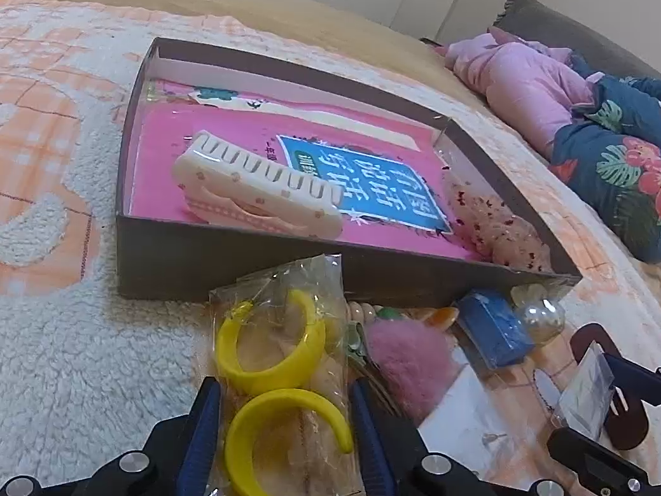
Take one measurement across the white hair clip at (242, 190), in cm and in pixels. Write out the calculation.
Physical size ≈ 7.4 cm
Opposite edges: (174, 163), (341, 230)
Apparent size = sqrt((341 - 174)^2 + (230 - 163)^2) = 180 px
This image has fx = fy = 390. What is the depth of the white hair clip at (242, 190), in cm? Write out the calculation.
Depth = focal length * physical size / apparent size = 390 * 7.4 / 180 = 16.0 cm
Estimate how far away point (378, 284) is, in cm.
16.6
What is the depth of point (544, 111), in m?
0.668
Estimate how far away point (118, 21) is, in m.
0.360
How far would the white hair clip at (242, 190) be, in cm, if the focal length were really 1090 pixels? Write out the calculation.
Depth = focal length * physical size / apparent size = 1090 * 7.4 / 180 = 44.8 cm
